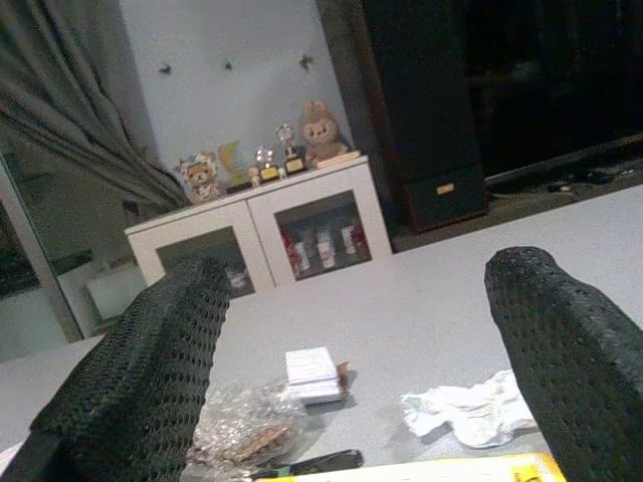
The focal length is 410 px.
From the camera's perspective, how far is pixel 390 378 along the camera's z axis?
16.09 inches

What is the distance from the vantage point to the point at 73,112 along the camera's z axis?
1.347 meters

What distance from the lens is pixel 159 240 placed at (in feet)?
3.860

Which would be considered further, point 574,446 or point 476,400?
point 476,400

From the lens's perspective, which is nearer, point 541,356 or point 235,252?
point 541,356

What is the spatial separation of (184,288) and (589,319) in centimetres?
7.1

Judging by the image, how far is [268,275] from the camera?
121.8cm

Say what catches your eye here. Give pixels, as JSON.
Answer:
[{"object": "clear plastic wrapper", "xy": [246, 431]}]

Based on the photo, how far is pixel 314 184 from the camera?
1.165 metres

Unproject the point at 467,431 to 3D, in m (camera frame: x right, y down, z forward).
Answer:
(0.106, 0.142, 0.303)

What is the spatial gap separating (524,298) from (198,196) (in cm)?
140.8

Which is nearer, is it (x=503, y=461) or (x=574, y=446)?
(x=574, y=446)

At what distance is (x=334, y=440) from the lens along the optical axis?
346 mm

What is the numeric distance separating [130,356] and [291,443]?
32.4cm

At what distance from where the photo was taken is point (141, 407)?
6.0 cm

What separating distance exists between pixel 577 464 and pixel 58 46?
165.7 cm

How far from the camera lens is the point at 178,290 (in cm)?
7.8

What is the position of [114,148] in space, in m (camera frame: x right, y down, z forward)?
(-0.724, -0.318, 1.385)
